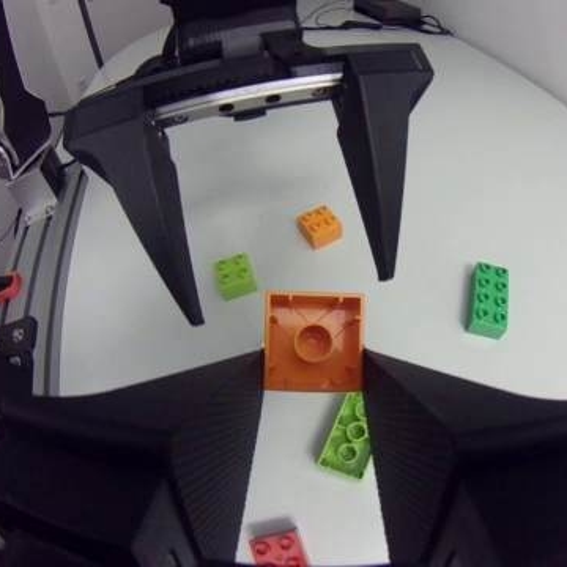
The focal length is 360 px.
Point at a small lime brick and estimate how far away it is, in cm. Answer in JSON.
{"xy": [237, 274], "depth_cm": 30.1}
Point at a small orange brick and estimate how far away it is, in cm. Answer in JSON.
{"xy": [320, 226], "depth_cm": 32.7}
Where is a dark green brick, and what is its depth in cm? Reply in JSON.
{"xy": [489, 296], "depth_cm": 27.1}
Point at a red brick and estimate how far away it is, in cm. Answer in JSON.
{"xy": [277, 545], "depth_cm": 17.1}
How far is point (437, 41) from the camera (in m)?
0.743
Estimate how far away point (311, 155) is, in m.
0.434
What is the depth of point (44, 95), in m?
1.727
